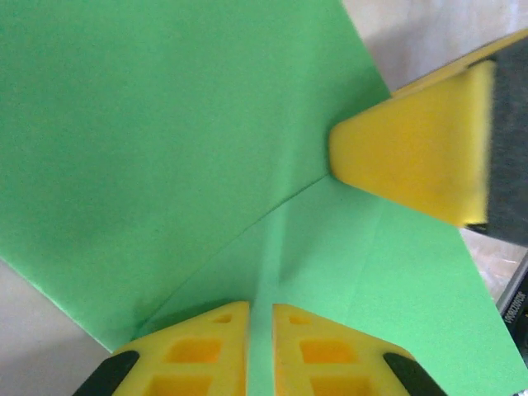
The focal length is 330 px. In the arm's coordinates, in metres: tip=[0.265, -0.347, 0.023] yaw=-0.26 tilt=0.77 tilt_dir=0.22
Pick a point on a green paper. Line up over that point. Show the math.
Green paper: pixel (341, 253)
Going straight down, the gripper lands at: (256, 316)
Offset right in the picture ≈ 0.027 m
Offset up in the picture ≈ 0.016 m
Picture right, in the arm's axes = (cos(yaw), sin(yaw)) = (cos(-0.26), sin(-0.26)) = (0.966, -0.257)
Picture up, in the arm's axes = (-sin(yaw), cos(yaw)) = (0.257, 0.966)
Move = offset right * picture right + offset up * picture up = 0.027 * (0.966, -0.257) + 0.016 * (0.257, 0.966) = (0.030, 0.009) m
Target = tip + move = (0.265, -0.347) + (0.030, 0.009) = (0.295, -0.338) m
Distance to move = sqrt(0.030^2 + 0.009^2) = 0.031 m
Lined up before the move (within 0.02 m)? 0.031 >= 0.02, so no
